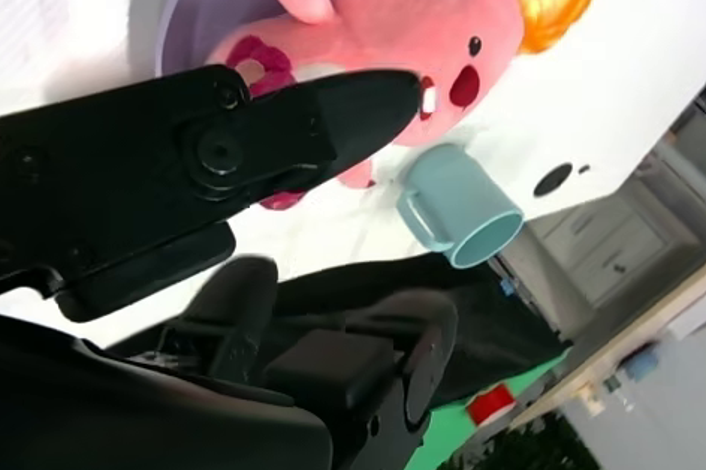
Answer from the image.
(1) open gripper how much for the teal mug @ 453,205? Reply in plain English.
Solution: Looks like 0.112 meters.
